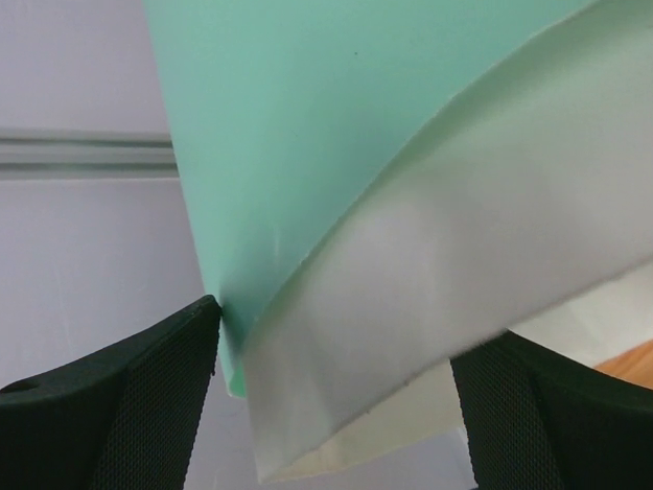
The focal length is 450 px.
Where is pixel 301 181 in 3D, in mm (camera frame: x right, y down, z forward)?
(-6, -14, 101)

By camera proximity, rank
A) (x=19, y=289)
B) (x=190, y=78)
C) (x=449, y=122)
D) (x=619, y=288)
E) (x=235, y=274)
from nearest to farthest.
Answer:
(x=449, y=122), (x=235, y=274), (x=190, y=78), (x=619, y=288), (x=19, y=289)

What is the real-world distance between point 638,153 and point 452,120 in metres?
0.03

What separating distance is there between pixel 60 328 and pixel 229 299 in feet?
0.80

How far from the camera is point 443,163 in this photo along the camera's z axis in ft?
0.24

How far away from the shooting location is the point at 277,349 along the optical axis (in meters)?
0.11

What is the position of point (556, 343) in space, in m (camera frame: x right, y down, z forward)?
(0.136, 0.058, 0.264)

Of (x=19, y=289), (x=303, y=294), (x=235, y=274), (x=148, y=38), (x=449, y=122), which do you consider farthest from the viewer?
(x=148, y=38)

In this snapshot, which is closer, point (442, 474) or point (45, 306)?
point (45, 306)

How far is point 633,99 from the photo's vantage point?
6.4 centimetres

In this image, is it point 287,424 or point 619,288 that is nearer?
point 287,424

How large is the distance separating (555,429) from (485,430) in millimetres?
36

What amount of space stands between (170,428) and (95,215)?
32.4cm

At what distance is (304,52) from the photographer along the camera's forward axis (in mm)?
100

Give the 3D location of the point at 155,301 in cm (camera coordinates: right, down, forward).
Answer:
(-13.5, 4.5, 35.7)

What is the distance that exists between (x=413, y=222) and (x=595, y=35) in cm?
3.8

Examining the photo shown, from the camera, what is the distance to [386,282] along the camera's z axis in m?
0.08

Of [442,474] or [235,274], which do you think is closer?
[235,274]

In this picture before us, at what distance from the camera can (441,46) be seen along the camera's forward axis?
7.5cm

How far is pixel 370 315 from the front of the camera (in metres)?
0.08

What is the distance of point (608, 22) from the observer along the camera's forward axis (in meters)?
0.07

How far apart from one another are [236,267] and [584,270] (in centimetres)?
9.0

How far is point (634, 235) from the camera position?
2.43 inches
